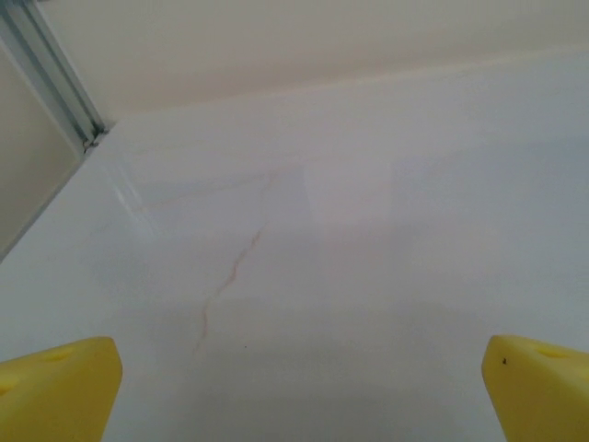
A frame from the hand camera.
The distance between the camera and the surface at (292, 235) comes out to 24.6 cm.
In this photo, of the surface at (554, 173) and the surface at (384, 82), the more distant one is the surface at (384, 82).
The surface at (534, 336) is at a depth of 16.9 cm.
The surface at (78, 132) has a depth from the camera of 45.3 cm.
